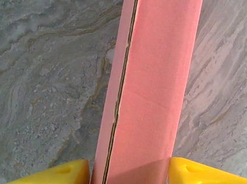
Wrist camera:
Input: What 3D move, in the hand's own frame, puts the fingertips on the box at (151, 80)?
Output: Right by 8 mm; up by 39 mm; forward by 4 mm
